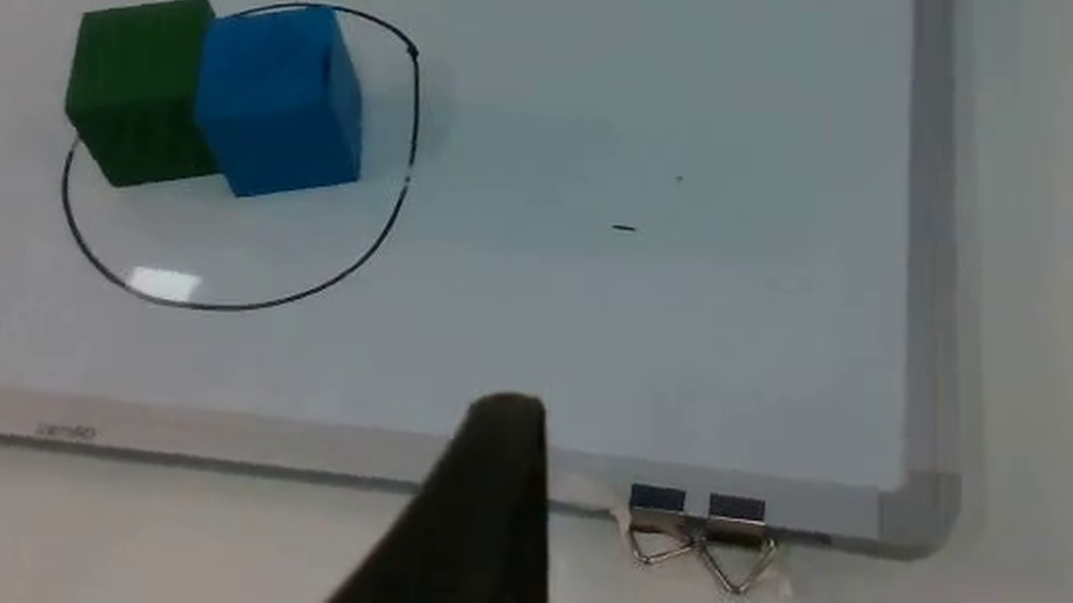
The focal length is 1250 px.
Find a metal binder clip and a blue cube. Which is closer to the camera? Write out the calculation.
Metal binder clip: at (653, 505), depth ≈ 38.3 cm
Blue cube: at (280, 85), depth ≈ 44.6 cm
Compare the depths: 38.3 < 44.6
Answer: metal binder clip
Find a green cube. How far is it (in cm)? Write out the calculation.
Location: (134, 78)
Edge pixels: (138, 7), (141, 184)
Size in the image = sqrt((141 - 138)^2 + (184 - 7)^2) = 177 px
Actual size ≈ 6.7 cm
Distance = focal length * actual size / size in the image = 1250 * 6.7 / 177 = 47.3 cm
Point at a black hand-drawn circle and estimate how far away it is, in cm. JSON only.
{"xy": [142, 296], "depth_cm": 45.7}
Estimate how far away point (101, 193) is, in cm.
48.8
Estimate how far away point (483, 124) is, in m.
0.496
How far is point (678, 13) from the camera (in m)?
0.528
